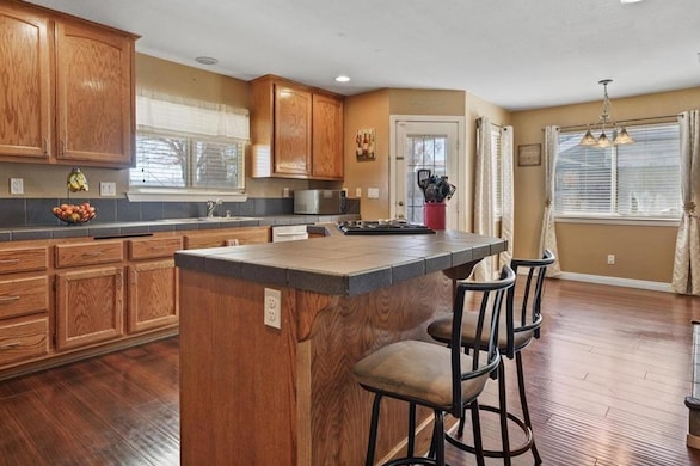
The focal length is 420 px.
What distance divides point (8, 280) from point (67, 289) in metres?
0.33

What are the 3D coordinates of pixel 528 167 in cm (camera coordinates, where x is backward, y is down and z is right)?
(-626, -98, 269)

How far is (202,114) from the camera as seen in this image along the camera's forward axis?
166 inches

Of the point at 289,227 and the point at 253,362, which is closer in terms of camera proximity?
the point at 253,362

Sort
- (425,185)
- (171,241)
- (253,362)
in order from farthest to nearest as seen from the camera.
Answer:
(171,241), (425,185), (253,362)

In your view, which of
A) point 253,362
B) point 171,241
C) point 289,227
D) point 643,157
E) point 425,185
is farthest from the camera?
point 643,157

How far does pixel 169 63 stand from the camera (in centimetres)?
396

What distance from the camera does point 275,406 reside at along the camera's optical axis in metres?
1.32

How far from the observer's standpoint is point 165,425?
2.14 meters

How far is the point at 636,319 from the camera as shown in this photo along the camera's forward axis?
3.99 meters

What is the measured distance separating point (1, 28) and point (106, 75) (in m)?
0.65

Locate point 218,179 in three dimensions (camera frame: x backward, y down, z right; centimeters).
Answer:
(-444, -57, -141)

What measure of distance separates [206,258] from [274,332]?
1.21 feet

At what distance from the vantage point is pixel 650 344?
10.8 ft

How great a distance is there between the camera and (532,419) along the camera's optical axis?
2201 millimetres

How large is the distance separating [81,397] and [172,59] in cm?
301

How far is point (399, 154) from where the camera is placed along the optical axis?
5004mm

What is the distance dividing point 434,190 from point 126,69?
270cm

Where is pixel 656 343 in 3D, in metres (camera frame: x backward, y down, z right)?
(-3.33, 0.88, 2.44)

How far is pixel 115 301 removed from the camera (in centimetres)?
308

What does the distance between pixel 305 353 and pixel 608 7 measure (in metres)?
3.21

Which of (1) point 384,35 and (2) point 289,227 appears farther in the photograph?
(2) point 289,227

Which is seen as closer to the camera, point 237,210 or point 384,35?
point 384,35
